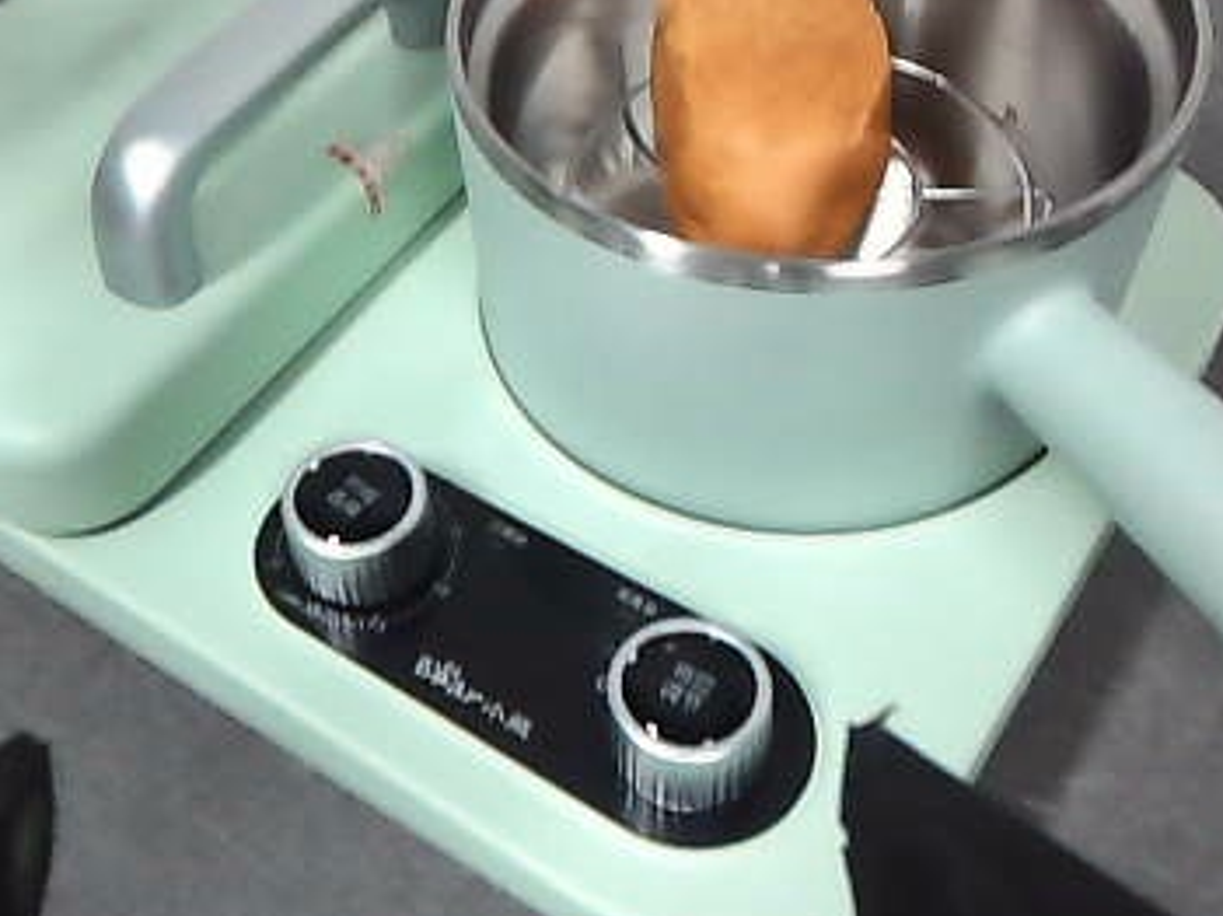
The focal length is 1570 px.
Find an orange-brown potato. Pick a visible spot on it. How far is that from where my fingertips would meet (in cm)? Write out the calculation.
Where the fingertips would meet: at (456, 782), depth ≈ 12.3 cm
Orange-brown potato: at (766, 85), depth ≈ 33.3 cm
Ahead = object depth − fingertip depth = 33.3 − 12.3 = 21.0 cm
Right of the fingertips ≈ 6.7 cm
Down from the fingertips ≈ -9.7 cm
Total distance = √(ahead² + right² + down²) = √(21.0² + 6.7² + (-9.7)²) = 24.1 cm
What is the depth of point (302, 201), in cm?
38.9
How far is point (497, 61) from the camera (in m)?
0.35
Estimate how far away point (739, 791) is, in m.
0.32
